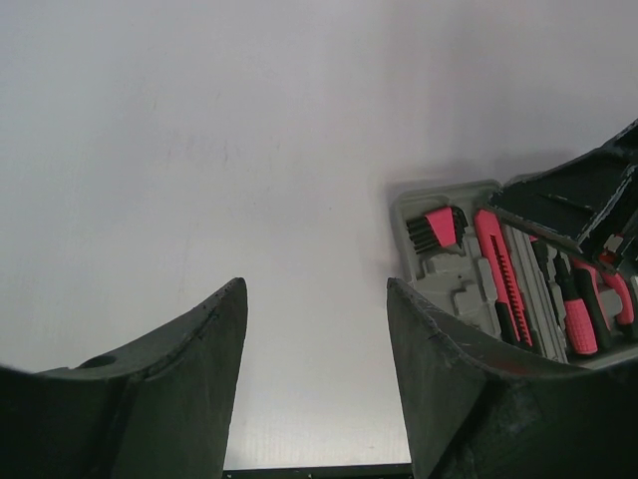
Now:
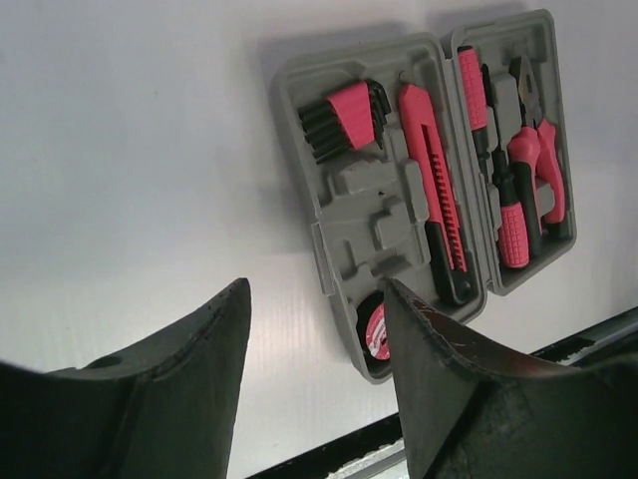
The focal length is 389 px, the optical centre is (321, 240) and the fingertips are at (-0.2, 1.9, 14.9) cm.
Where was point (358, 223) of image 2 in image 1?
[442, 294]
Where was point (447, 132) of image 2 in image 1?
[510, 240]
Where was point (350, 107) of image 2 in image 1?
[439, 221]
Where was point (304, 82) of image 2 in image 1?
[411, 206]
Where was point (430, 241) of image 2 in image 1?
[499, 317]
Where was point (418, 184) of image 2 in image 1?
[488, 273]
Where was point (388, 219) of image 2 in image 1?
[463, 293]
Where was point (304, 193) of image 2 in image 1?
[406, 269]
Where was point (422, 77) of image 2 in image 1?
[491, 206]
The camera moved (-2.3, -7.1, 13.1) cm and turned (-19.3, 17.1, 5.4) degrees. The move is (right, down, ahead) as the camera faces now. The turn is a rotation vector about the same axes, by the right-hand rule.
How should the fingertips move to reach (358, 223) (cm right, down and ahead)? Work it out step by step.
Same point in image 1: (442, 294)
Lens distortion: small
With the camera's turn undone = (442, 294) rotated by (19.3, -17.1, -5.4) degrees = (320, 155)
Parallax in y = 155 - 223 = -68 px
Pixels from centre = 155 - 240 = -85 px
Depth = (focal length * move down - pixels from centre * move ahead) / parallax = (389 * (-7.1) - (-85) * 13.1) / (-68) = (-2761.9 - (-1113.5)) / (-68) = -1648.4 / (-68) = 24.2 cm
Right of the camera = (x - centre x) * depth / focal length = (358 - 321) * 24.2 / 389 = 2.3 cm
Down from the camera = (y - centre y) * depth / focal length = (223 - 240) * 24.2 / 389 = -1.1 cm
Offset = (right, down, depth) - fingertips = (2.3, -1.1, 24.2) - (-0.2, 1.9, 14.9) = (2.5, -3.0, 9.3) cm
Between the fingers? no
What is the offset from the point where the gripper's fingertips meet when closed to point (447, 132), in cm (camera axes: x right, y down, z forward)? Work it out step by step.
Same point in image 1: (510, 240)
Lens distortion: small
With the camera's turn undone = (510, 240) rotated by (19.3, -17.1, -5.4) degrees = (381, 97)
Parallax in x = 381 - 447 = -66 px
Pixels from centre = 381 - 321 = 60 px
Depth = (focal length * move right - pixels from centre * move ahead) / parallax = (389 * (-2.3) - 60 * 13.1) / (-66) = (-894.7 - 786) / (-66) = -1680.7 / (-66) = 25.5 cm
Right of the camera = (x - centre x) * depth / focal length = (447 - 321) * 25.5 / 389 = 8.3 cm
Down from the camera = (y - centre y) * depth / focal length = (132 - 240) * 25.5 / 389 = -7.1 cm
Offset = (right, down, depth) - fingertips = (8.3, -7.1, 25.5) - (-0.2, 1.9, 14.9) = (8.5, -9.0, 10.6) cm
Between the fingers? no
